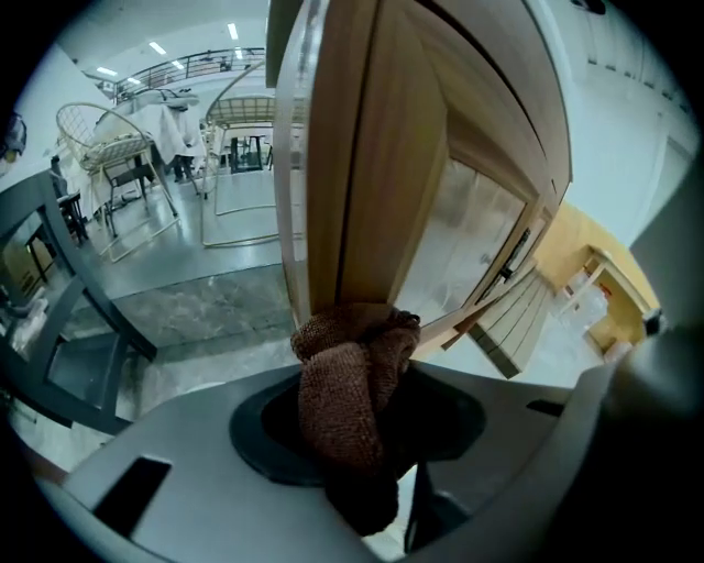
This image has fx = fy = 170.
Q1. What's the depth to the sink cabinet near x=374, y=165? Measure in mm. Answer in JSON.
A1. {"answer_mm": 63}

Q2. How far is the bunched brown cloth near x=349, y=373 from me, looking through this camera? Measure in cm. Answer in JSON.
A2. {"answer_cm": 7.0}

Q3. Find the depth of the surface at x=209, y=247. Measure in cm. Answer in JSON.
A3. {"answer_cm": 52.3}

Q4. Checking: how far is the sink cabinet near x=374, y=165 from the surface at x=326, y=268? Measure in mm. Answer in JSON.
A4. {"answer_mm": 54}

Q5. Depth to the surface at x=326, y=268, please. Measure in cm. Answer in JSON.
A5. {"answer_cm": 8.5}

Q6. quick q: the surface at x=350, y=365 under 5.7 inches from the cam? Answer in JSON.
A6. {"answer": true}

